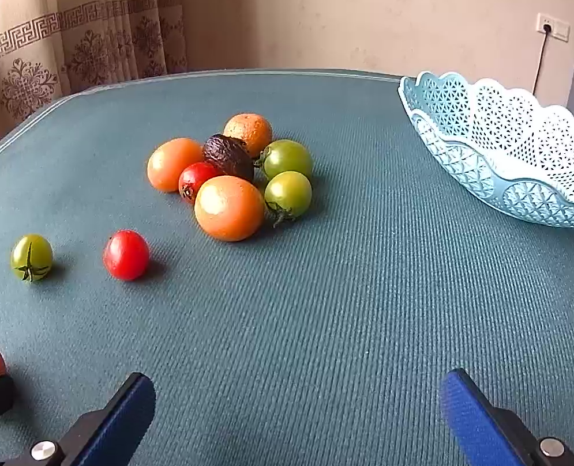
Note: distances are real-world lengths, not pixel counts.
The distance of point 28,97 from point 267,200 is about 675 millimeters.
The segment joining point 271,434 and point 326,307 has a length of 67 millimeters.
Looking through the camera, point 326,307 is about 167 millimeters away.
Seen from the camera, point 248,311 lies at a depth of 167 millimeters.
Point 147,353 appears at a camera distance of 150 millimeters.
The straight-line distance between point 270,283 and point 147,353 is 71 millimeters.
The depth of point 271,434 is 121 millimeters.
The distance from the camera to point 267,200 is 212 millimeters.
